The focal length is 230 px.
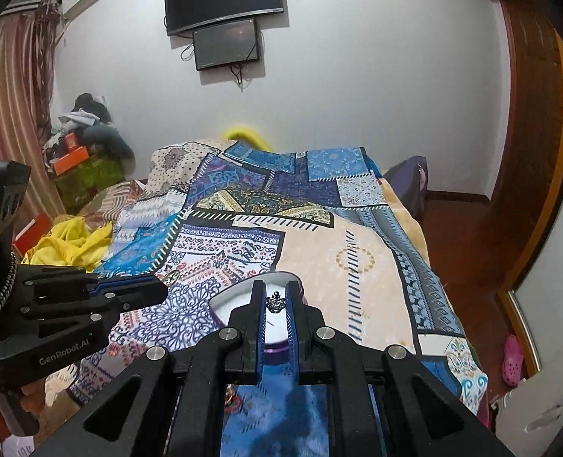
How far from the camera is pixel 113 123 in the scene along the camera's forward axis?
4.352 ft

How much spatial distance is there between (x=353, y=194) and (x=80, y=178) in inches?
64.68

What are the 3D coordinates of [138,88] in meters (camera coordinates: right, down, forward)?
(-0.997, -1.002, 1.190)

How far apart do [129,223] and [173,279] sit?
40.9 centimetres

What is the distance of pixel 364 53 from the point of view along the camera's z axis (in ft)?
3.369

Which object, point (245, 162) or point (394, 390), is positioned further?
point (245, 162)

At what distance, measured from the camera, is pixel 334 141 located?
4.551 feet

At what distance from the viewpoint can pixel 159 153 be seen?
67.8 cm

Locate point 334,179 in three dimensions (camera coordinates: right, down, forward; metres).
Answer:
(0.160, -0.147, 0.674)

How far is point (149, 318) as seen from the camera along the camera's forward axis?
22.5cm

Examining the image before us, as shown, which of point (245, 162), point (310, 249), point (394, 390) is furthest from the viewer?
point (245, 162)

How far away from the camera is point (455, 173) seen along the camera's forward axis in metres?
1.403

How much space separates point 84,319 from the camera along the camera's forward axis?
0.080 metres

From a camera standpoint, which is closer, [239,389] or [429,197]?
[239,389]

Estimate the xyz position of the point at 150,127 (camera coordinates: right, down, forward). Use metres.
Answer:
(-0.937, -0.738, 1.369)

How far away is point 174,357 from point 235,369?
0.89 inches

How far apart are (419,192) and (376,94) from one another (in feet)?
2.154

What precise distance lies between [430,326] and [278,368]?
0.549 feet

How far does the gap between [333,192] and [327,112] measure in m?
0.898

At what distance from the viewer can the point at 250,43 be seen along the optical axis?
99.4 centimetres

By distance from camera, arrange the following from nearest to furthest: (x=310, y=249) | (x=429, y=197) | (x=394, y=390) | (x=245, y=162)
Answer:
(x=394, y=390) < (x=310, y=249) < (x=245, y=162) < (x=429, y=197)

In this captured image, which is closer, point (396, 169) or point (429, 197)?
point (396, 169)

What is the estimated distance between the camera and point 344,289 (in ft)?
0.853
